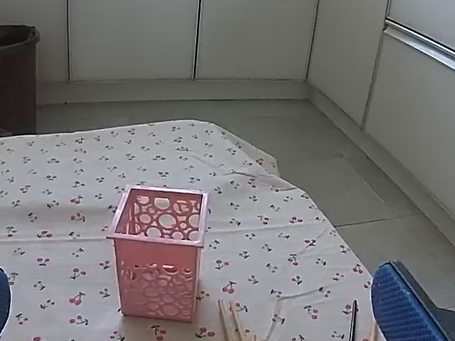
1. If I pad the canvas so the pink perforated holder @ (158, 277) ends up centred, which side needs the extra padding, right or left? Answer in JSON.
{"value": "left"}
2. Taking x to grow rightward, would the offset dx = x_object - x_centre for the pink perforated holder @ (158, 277) be positive or negative? Answer in JSON.
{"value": "negative"}
